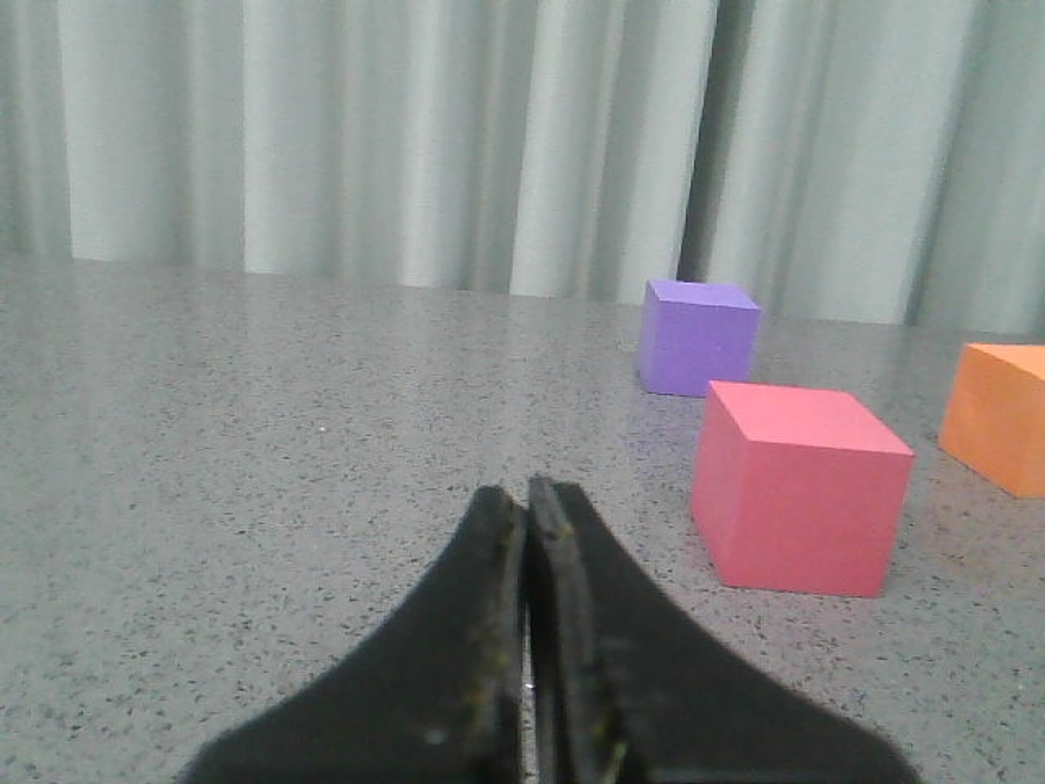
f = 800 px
For a two-finger grasp, how wide is the pinkish-red cube at <800, 474> (cm)? Just the number. 8.1
How far off is the pinkish-red cube at <800, 474> from whoever took this picture (cm)? Just the number. 28.7
